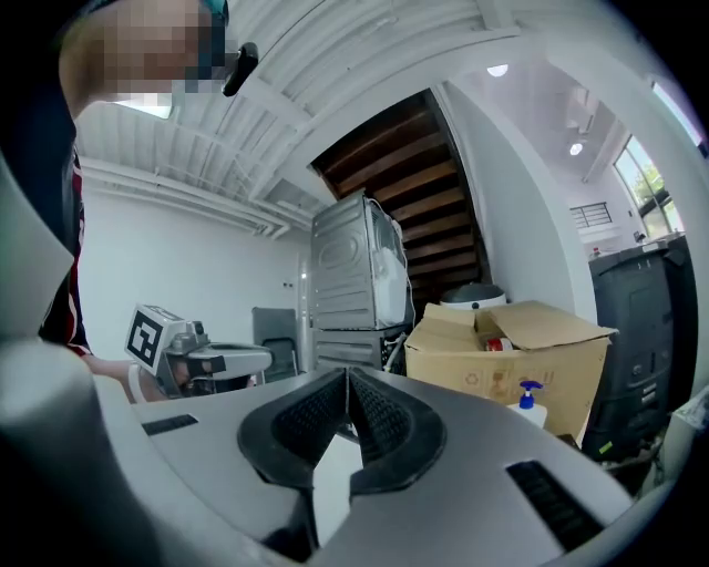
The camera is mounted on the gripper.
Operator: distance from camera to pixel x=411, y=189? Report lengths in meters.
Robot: 1.43 meters.
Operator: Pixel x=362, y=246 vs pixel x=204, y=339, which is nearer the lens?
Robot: Pixel x=204, y=339.
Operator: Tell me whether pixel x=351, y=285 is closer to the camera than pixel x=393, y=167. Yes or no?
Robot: Yes.
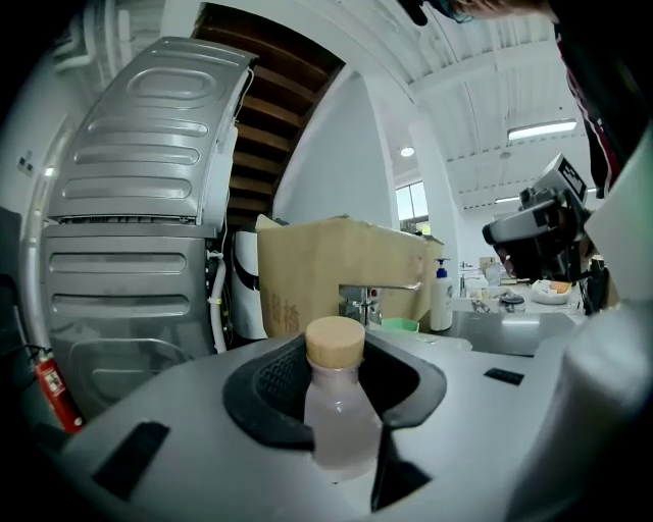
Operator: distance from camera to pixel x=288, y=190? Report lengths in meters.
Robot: 1.70 meters.
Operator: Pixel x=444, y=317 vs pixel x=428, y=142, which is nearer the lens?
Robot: Pixel x=444, y=317.
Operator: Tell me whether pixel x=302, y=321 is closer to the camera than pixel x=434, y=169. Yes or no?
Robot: Yes.
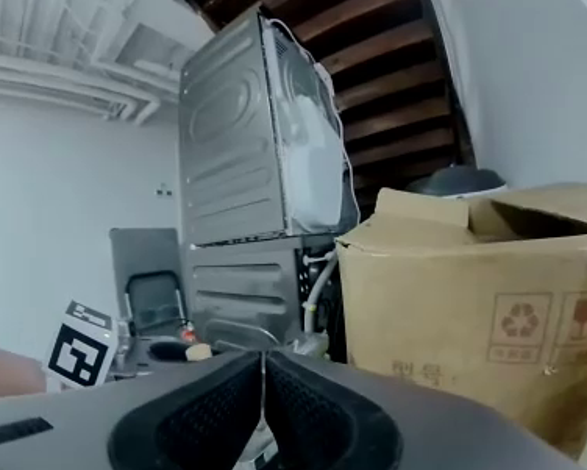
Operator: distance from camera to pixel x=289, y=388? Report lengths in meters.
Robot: 0.08 meters.
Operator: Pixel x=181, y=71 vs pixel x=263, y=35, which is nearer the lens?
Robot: Pixel x=263, y=35.
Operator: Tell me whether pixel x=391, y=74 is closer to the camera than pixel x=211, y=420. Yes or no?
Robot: No.
